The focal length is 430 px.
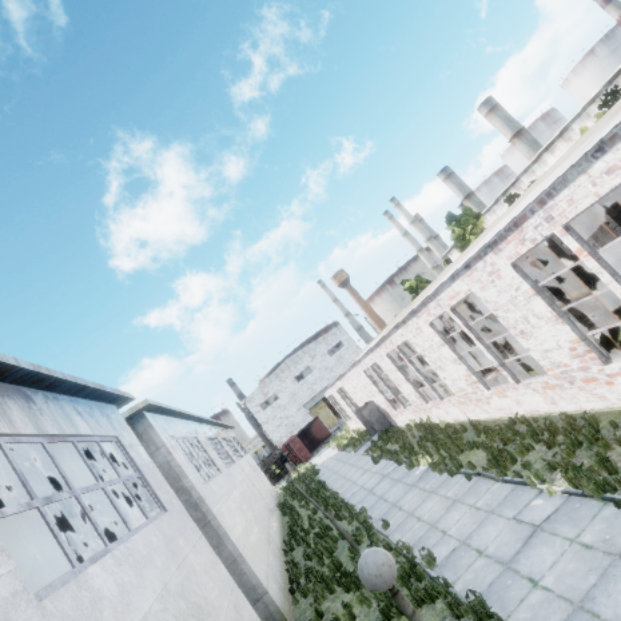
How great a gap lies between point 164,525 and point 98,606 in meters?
3.90

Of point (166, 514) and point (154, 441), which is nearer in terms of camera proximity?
point (166, 514)

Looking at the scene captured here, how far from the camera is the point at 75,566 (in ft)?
17.6

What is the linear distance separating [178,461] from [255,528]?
6597mm

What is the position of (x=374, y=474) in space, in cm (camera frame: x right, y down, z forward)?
(327, 836, 2183)

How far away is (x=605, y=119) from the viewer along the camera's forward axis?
32.1ft

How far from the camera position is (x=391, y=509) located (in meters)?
15.6

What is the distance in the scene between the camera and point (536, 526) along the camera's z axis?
8.67 m

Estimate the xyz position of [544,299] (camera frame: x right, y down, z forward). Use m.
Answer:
(5.62, -0.25, 10.24)

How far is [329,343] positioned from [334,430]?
570 inches

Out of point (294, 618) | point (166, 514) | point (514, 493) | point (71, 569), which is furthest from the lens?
point (294, 618)

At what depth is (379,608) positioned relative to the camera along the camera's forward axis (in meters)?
9.63

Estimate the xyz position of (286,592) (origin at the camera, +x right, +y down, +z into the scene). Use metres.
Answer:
(-0.84, 9.93, 15.18)

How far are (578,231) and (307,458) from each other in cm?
4470

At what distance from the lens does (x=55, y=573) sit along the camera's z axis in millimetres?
10159

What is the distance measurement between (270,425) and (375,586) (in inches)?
2389

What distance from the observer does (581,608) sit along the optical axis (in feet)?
20.6

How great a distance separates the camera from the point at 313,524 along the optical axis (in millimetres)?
20907

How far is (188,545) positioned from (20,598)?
5.75m

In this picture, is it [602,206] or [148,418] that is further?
[602,206]

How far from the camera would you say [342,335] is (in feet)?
219

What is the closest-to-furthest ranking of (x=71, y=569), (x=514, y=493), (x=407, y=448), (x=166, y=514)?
(x=71, y=569) < (x=166, y=514) < (x=514, y=493) < (x=407, y=448)

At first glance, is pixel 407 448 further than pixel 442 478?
Yes
